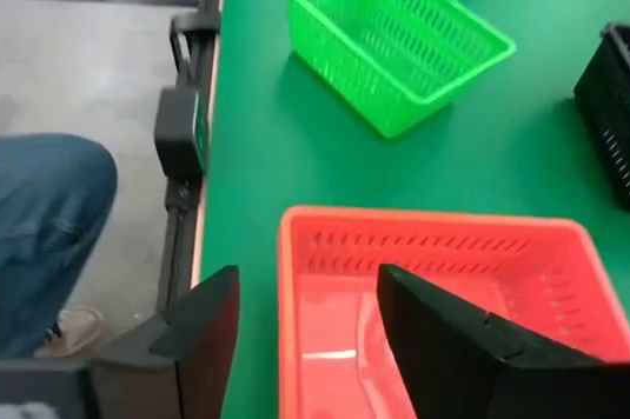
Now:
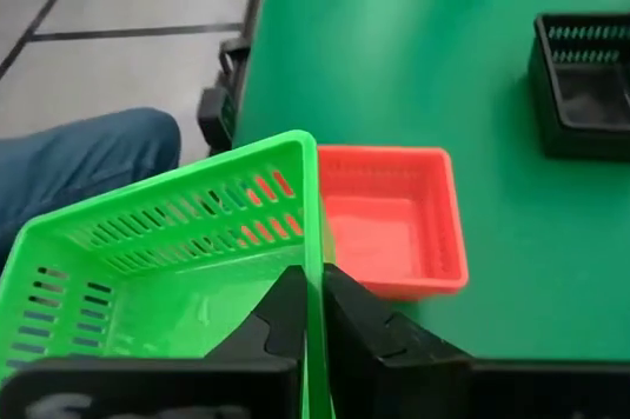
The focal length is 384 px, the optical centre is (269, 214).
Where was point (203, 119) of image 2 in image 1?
[163, 138]
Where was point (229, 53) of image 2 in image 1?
[184, 33]
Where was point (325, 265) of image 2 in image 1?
on the gripper
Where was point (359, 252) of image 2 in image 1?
hidden
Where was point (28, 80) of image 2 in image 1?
out of view
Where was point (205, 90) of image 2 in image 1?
[162, 91]
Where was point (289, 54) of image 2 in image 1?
[273, 44]
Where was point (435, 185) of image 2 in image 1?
[555, 270]
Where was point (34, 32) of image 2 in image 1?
out of view
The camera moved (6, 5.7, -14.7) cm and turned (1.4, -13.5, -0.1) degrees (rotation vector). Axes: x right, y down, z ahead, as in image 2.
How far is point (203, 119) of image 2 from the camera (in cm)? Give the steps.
Match in image 1: (163, 138)
Lens distortion: small
With the camera's turn undone = (163, 138) rotated by (-1.4, 13.5, 0.1) degrees = (256, 150)
Shift in x = 256 - 203 = 53 px
Pixels from centre = 256 - 269 = -13 px
Depth = (focal length × move right - pixels from centre × move ahead) / shift = (384 × 6 - (-13) × (-14.7)) / 53 = (2304 - 191.1) / 53 = 2112.9 / 53 = 39.9 cm
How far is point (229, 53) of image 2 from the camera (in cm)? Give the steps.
Match in image 1: (184, 33)
Lens distortion: small
With the camera's turn undone = (184, 33) rotated by (-1.4, 13.5, 0.1) degrees = (277, 48)
Shift in x = 277 - 229 = 48 px
Pixels from centre = 277 - 269 = 8 px
Depth = (focal length × move right - pixels from centre × move ahead) / shift = (384 × 6 - 8 × (-14.7)) / 48 = (2304 - (-117.6)) / 48 = 2421.6 / 48 = 50.4 cm
